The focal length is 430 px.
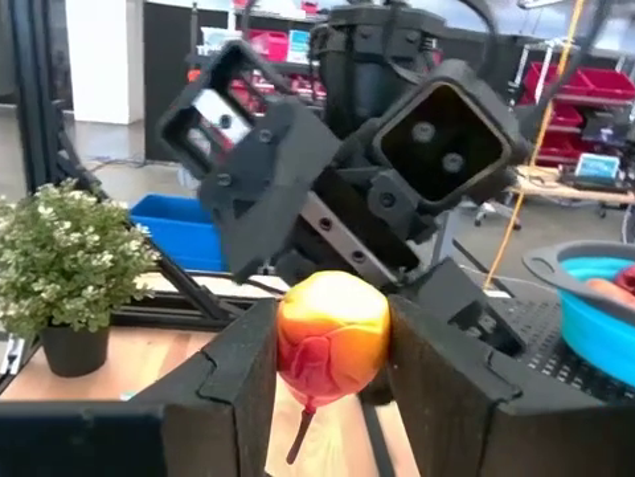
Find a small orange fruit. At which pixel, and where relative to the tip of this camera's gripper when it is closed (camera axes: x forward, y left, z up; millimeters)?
(332,330), offset (-14, -1, -1)

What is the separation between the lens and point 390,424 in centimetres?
47.7

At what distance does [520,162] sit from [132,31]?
16.775 ft

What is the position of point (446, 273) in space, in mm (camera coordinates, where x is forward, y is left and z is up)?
(174, -51, -14)

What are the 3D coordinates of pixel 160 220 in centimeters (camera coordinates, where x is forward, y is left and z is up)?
(209.0, 78.8, 8.9)

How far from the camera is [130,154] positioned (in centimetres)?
411.7

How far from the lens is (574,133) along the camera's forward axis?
4655 mm

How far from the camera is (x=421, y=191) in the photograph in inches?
7.69

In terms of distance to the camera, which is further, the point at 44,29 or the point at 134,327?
the point at 134,327

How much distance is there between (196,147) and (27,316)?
0.993ft

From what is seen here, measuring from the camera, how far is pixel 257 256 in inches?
4.59

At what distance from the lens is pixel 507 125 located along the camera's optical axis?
0.594 feet

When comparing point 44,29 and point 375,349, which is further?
point 44,29

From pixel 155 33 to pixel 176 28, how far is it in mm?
208

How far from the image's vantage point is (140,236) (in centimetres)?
47.1

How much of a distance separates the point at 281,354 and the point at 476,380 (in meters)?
0.046

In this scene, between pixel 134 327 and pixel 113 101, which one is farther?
pixel 113 101

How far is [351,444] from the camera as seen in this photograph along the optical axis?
17.55 inches
